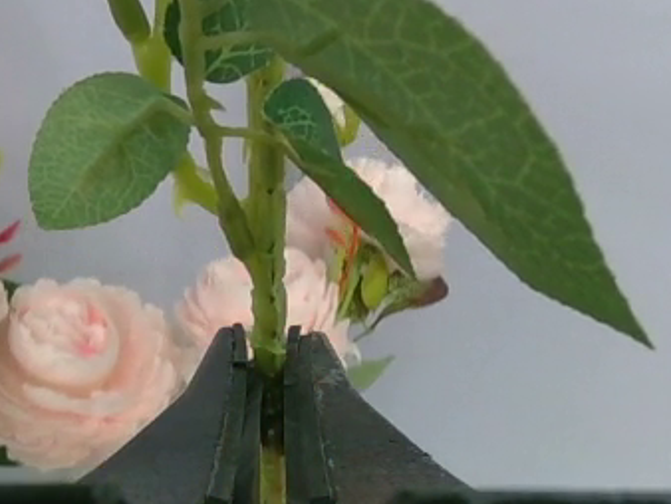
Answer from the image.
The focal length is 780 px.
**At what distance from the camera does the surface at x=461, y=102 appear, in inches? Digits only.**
3.6

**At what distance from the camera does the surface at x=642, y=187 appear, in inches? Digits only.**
16.3

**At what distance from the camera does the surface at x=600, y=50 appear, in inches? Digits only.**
15.5

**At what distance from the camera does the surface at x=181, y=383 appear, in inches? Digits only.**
10.8

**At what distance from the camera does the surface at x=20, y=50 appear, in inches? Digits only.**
10.7

